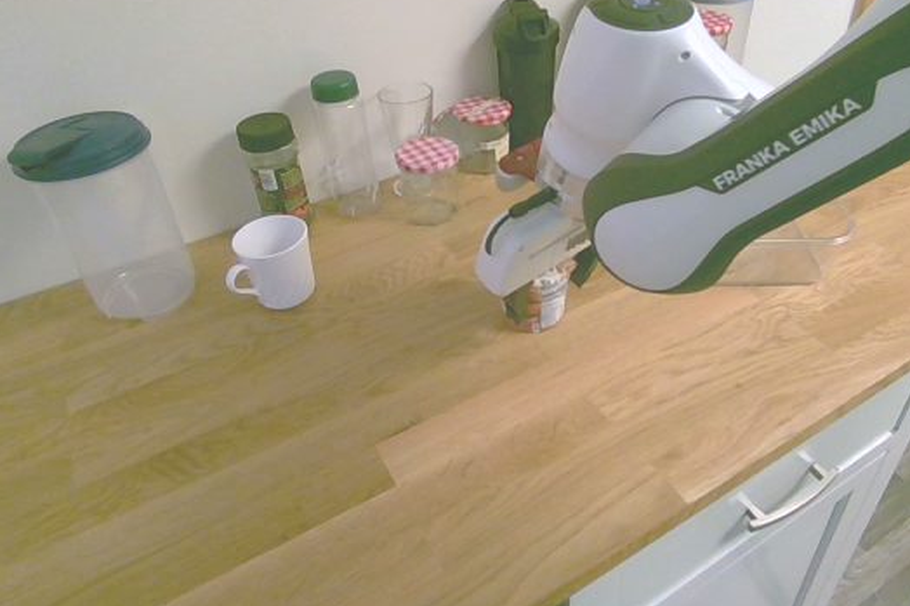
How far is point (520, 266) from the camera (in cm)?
57.8
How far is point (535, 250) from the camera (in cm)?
58.3
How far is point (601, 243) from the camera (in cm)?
43.0
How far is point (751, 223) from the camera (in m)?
0.371
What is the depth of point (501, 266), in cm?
56.7
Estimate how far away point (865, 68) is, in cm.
30.4
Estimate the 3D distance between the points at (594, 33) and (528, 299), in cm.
28.8
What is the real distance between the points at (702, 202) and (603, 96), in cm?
12.5
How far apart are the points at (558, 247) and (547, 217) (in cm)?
4.8
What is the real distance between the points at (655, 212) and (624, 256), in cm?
3.8
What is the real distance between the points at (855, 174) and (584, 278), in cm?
41.0
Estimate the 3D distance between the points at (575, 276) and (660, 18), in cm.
34.7
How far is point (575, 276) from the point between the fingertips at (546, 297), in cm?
4.1
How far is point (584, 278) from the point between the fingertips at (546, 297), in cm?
4.6
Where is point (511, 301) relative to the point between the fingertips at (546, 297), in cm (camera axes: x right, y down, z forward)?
-3.9, 0.0, -4.9
